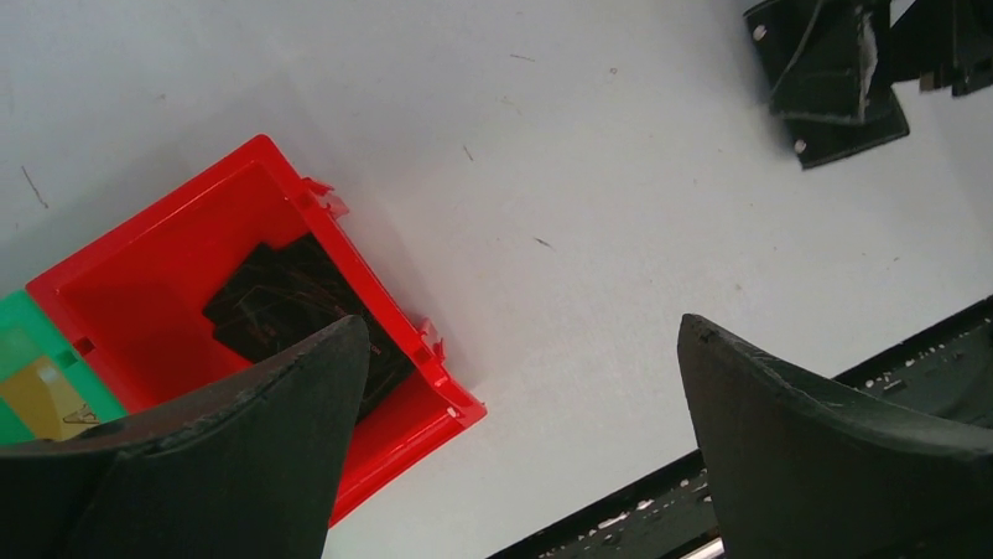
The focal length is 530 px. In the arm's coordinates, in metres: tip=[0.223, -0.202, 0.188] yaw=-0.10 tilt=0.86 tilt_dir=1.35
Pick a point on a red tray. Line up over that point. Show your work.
Red tray: pixel (125, 293)
Spot straight below the gripper: (485, 284)
Gap right in the image ≈ -0.179 m
Gap up in the image ≈ 0.002 m
Image right, in the arm's axes = (cos(yaw), sin(yaw)) = (cos(-0.10), sin(-0.10)) = (0.995, -0.100)
Image up, in the arm's axes = (-sin(yaw), cos(yaw)) = (0.100, 0.995)
Move = gap right × image right + gap up × image up = -0.179 × (0.995, -0.100) + 0.002 × (0.100, 0.995) = (-0.178, 0.020) m
New position = tip + move = (0.223, -0.202) + (-0.178, 0.020) = (0.045, -0.182) m
Distance to move = √((-0.178)² + 0.020²) = 0.179 m
Already lined up (within 0.02 m)? 0.179 ≥ 0.02, so no
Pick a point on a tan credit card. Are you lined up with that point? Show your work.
Tan credit card: pixel (37, 392)
Spot straight below the gripper: (485, 284)
Gap right in the image ≈ -0.250 m
Gap up in the image ≈ -0.055 m
Image right, in the arm's axes = (cos(yaw), sin(yaw)) = (cos(-0.10), sin(-0.10)) = (0.995, -0.100)
Image up, in the arm's axes = (-sin(yaw), cos(yaw)) = (0.100, 0.995)
Move = gap right × image right + gap up × image up = -0.250 × (0.995, -0.100) + (-0.055) × (0.100, 0.995) = (-0.254, -0.030) m
New position = tip + move = (0.223, -0.202) + (-0.254, -0.030) = (-0.031, -0.232) m
Distance to move = √((-0.254)² + (-0.030)²) = 0.256 m
Lined up (within 0.02 m)? 0.256 ≥ 0.02, so no
